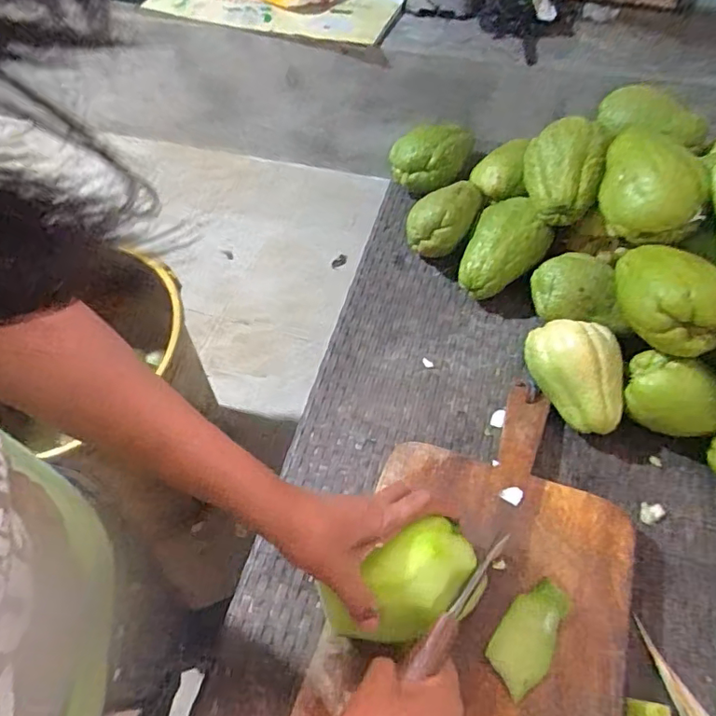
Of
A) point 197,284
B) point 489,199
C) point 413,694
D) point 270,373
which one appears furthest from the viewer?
point 197,284

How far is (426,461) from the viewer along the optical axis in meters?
0.543

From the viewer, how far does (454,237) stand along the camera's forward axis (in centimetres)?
66.2

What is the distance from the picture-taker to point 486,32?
151.9 cm

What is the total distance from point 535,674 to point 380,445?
246 mm

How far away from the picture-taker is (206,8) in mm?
1659

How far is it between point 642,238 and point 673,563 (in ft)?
1.028

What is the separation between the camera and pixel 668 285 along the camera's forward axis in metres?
0.493

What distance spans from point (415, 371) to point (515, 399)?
114mm

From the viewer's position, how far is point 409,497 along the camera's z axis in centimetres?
42.8

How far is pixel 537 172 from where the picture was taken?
2.020 ft

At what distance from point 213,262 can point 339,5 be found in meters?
0.845

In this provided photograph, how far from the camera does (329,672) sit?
44.2 cm

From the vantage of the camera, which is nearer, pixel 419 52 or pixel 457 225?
pixel 457 225

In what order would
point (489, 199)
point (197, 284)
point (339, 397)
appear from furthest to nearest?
point (197, 284) → point (489, 199) → point (339, 397)

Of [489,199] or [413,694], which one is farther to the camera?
[489,199]

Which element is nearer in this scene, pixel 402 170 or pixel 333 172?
pixel 402 170

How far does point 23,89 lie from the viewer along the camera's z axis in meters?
1.881

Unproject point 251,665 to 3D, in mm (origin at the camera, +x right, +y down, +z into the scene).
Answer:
(-93, 266, 474)

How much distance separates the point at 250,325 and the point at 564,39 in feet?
3.789

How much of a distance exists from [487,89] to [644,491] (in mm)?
1315

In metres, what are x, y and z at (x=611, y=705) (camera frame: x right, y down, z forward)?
(0.194, 0.266, 0.418)

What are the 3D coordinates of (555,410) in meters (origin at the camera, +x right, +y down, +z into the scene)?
(0.206, 0.055, 0.571)
